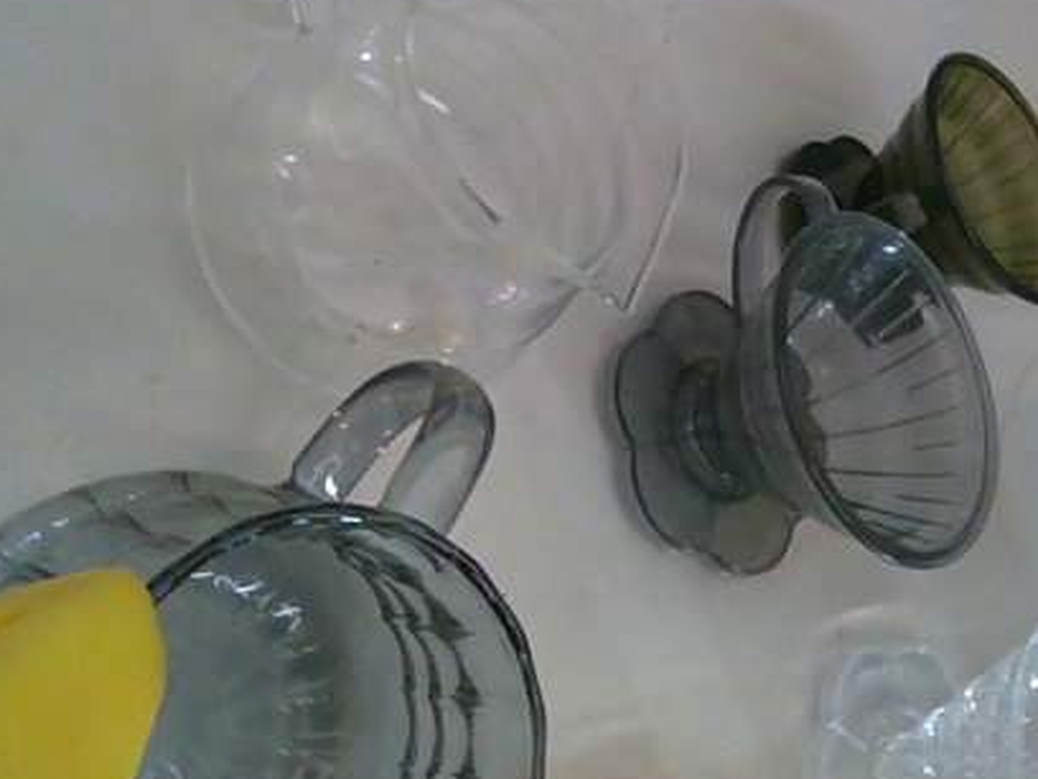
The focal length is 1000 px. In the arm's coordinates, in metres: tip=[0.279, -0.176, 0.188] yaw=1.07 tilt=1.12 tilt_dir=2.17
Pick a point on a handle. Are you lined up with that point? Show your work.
Handle: pixel (431, 474)
Going straight down, the gripper lands at: (103, 702)
Error right in the image: about 0.025 m
Error up in the image: about 0.035 m
Image right, in the arm's axes = (cos(yaw), sin(yaw)) = (cos(1.07), sin(1.07)) = (0.480, 0.877)
Image up, in the arm's axes = (-sin(yaw), cos(yaw)) = (-0.877, 0.480)
Move = error right * image right + error up * image up = 0.025 * (0.480, 0.877) + 0.035 * (-0.877, 0.480) = (-0.019, 0.039) m
Target = tip + move = (0.279, -0.176) + (-0.019, 0.039) = (0.260, -0.137) m
Length of the move = sqrt((-0.019)^2 + 0.039^2) = 0.043 m
Lined up (within 0.02 m)? 0.043 >= 0.02, so no
